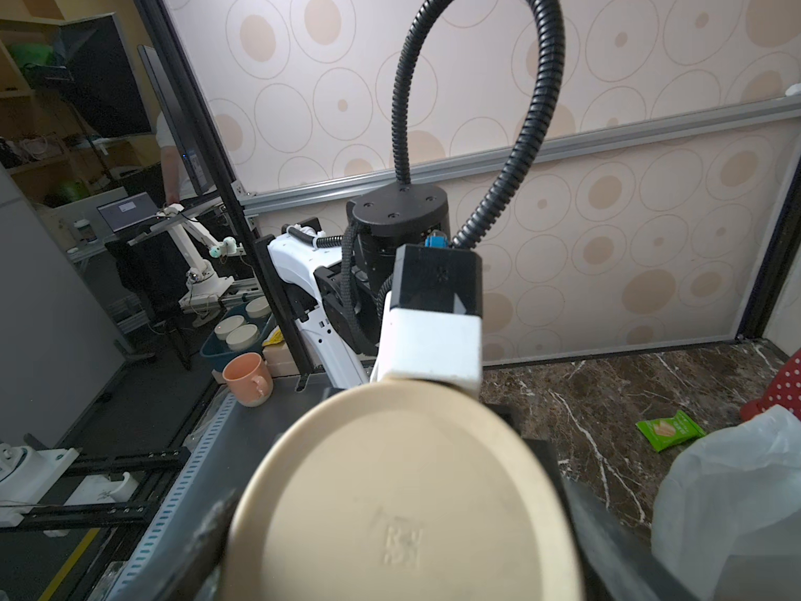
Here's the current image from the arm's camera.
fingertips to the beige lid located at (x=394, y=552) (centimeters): 2.7
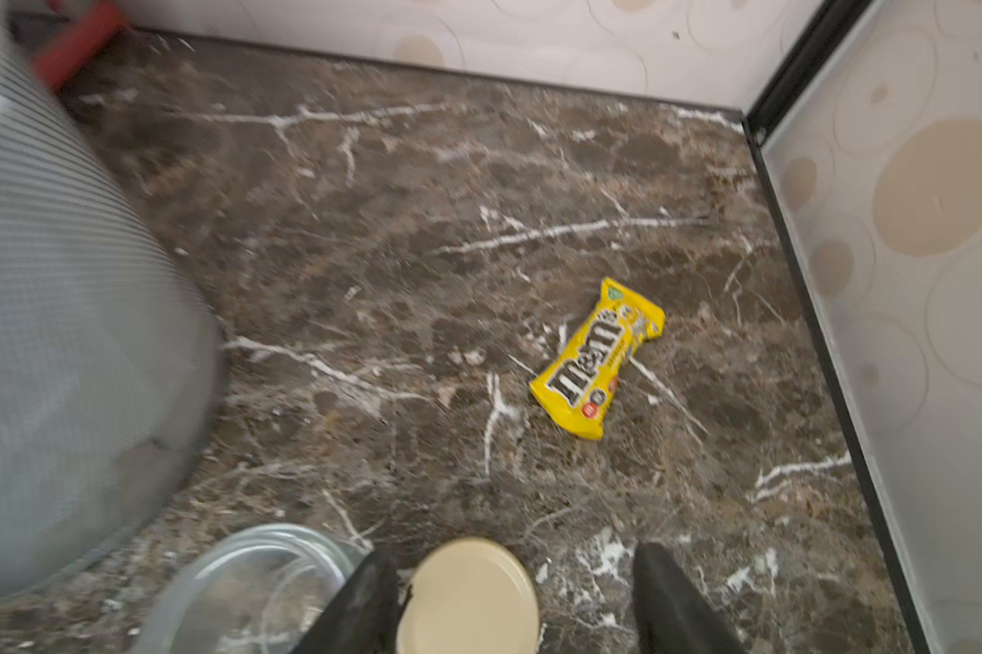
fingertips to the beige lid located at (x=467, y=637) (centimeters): 19.4
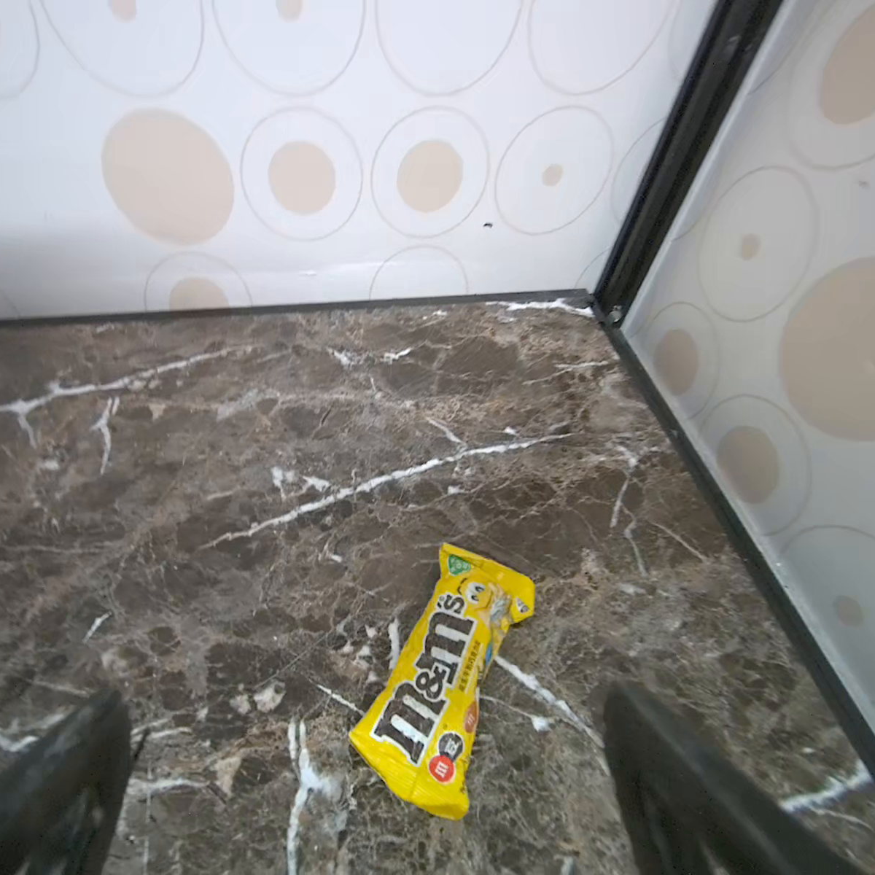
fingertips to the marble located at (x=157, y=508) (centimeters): 27.6
